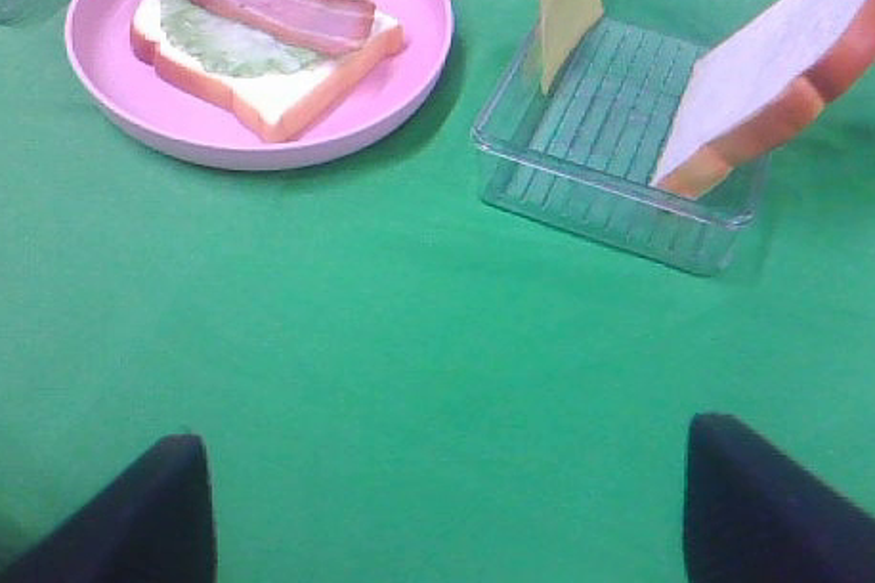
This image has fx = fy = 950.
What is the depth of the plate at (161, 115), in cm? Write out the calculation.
Real span ~ 20.1 cm
Edges: (65, 38), (451, 38)
Span in pixels = 451 - 65 = 386 px
Depth = focal length * real span / span in pixels = 950 * 20.1 / 386 = 49.5 cm
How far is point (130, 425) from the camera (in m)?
0.39
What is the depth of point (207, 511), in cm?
11.6
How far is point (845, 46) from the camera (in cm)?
38.9
